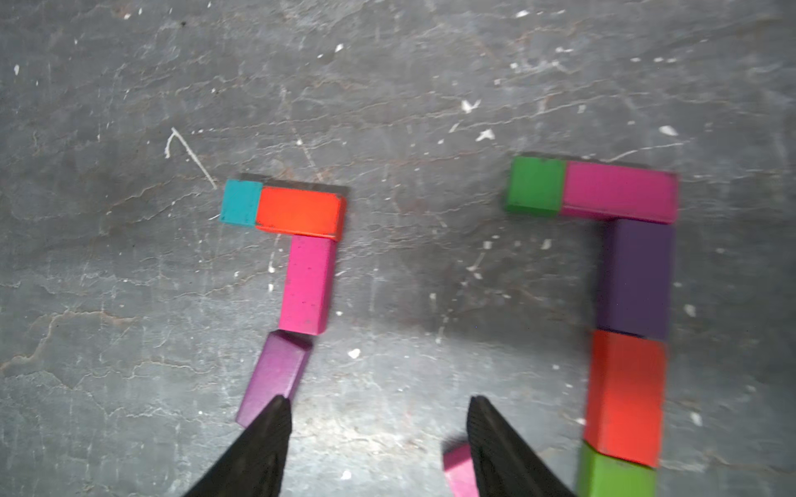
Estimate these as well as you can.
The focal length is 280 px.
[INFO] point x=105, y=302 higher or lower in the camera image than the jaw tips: Higher.
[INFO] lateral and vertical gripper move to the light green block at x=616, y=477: Right: 124 millimetres and down: 80 millimetres.
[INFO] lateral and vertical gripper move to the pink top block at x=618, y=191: Right: 136 millimetres and up: 43 millimetres.
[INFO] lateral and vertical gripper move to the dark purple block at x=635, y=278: Right: 141 millimetres and up: 4 millimetres.
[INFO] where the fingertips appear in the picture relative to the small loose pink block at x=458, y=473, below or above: Above.
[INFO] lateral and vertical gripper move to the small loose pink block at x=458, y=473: Right: 43 millimetres and down: 92 millimetres.
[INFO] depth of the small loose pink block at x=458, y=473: 160 millimetres.
